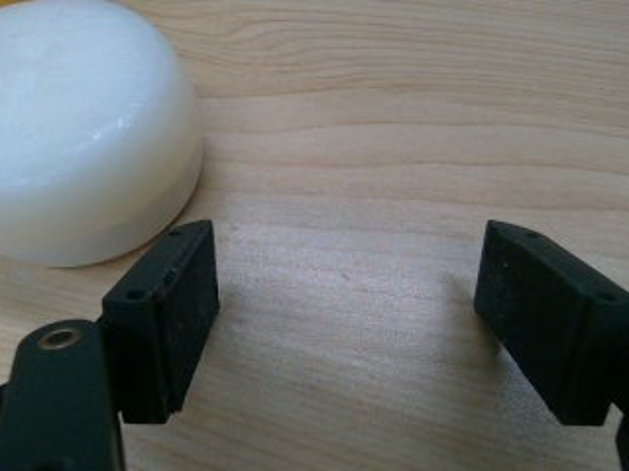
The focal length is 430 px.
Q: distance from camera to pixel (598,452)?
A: about 8.8 cm
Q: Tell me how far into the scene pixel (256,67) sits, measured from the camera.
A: about 14.7 cm
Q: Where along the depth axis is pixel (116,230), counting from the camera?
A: about 9.8 cm
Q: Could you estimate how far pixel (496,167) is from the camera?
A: about 12.8 cm
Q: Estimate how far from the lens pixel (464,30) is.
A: about 15.8 cm
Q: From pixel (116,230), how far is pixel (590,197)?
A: about 12.8 cm
